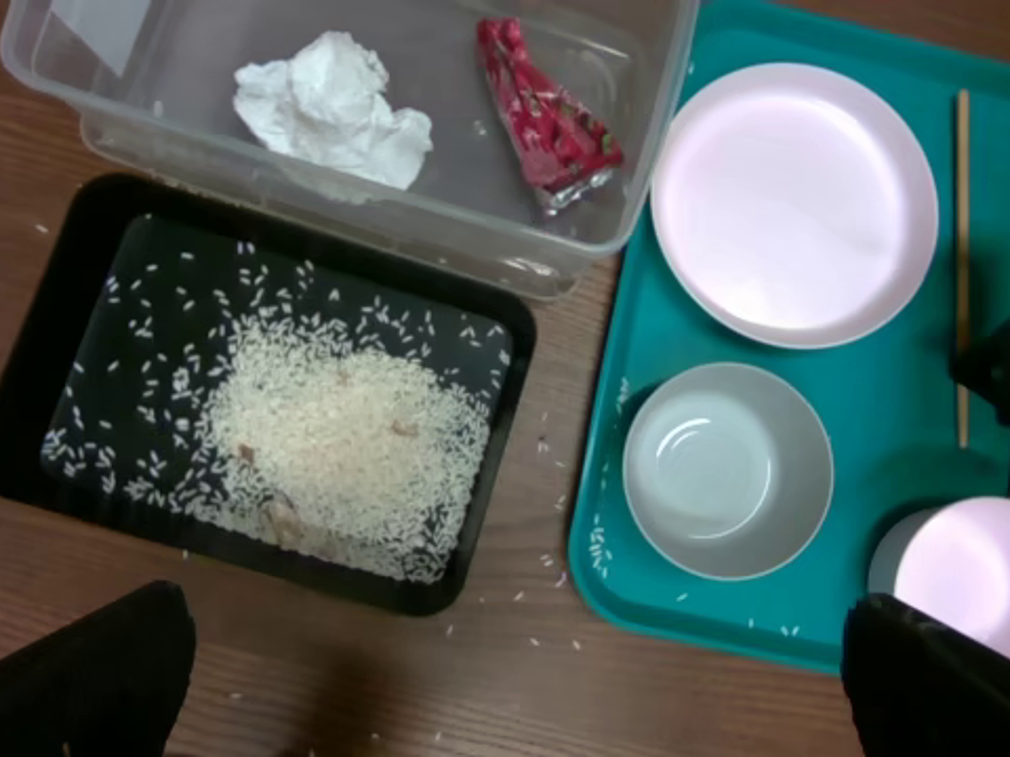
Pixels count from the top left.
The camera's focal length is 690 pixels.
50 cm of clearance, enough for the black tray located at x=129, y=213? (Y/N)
Y
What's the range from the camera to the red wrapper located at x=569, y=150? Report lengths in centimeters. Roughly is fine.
40 cm
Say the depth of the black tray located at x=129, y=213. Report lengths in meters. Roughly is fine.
0.40 m
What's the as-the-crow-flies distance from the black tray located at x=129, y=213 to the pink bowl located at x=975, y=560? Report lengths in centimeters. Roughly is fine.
56 cm
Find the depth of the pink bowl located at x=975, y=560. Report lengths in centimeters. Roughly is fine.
42 cm
